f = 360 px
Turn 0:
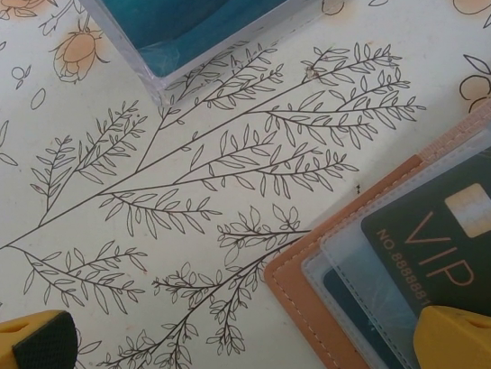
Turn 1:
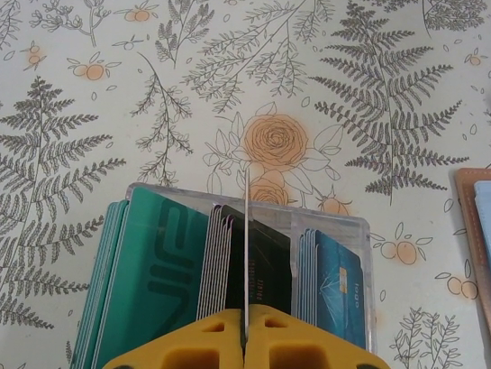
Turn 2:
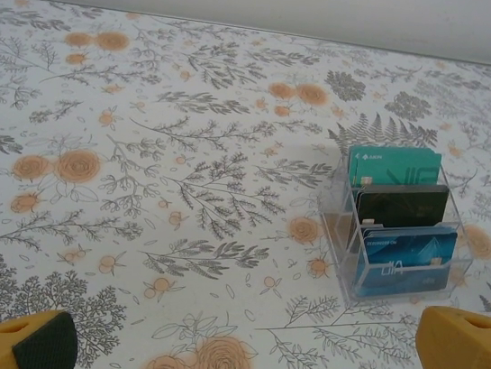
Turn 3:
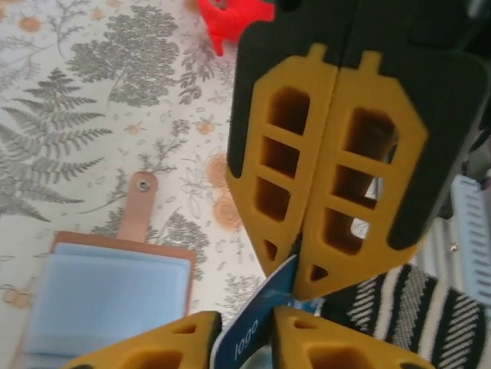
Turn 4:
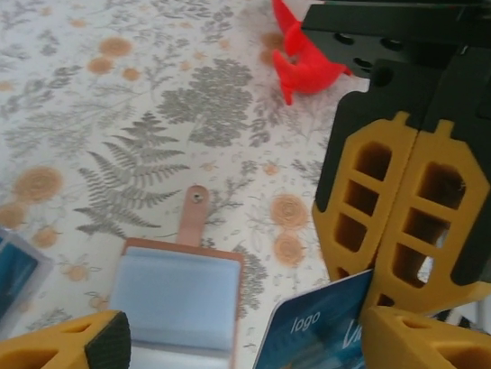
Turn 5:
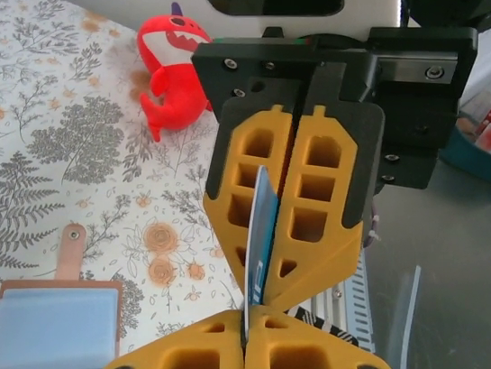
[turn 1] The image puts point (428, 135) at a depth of 23 centimetres.
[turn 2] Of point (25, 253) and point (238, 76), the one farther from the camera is point (238, 76).
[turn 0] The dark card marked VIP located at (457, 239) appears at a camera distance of 9 centimetres.
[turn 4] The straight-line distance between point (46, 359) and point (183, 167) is 30 centimetres.
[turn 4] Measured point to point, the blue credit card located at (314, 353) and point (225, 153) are 30 centimetres apart.
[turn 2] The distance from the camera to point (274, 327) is 28 centimetres.
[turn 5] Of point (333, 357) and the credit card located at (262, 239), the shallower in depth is point (333, 357).
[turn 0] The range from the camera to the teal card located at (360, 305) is 10 centimetres.
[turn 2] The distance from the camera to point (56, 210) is 30 centimetres.
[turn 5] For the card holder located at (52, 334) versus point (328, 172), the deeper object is the card holder located at (52, 334).
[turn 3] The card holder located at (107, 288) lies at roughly 24 centimetres from the camera.
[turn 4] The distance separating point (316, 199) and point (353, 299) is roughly 3 centimetres.
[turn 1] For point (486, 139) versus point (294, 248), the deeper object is point (486, 139).
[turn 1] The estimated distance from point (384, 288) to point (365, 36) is 18 centimetres.
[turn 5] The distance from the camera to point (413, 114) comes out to 14 centimetres.
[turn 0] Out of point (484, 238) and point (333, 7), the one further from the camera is point (333, 7).
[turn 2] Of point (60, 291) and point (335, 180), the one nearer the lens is point (60, 291).
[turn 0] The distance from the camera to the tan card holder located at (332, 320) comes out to 10 centimetres.
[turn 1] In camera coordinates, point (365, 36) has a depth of 26 centimetres.
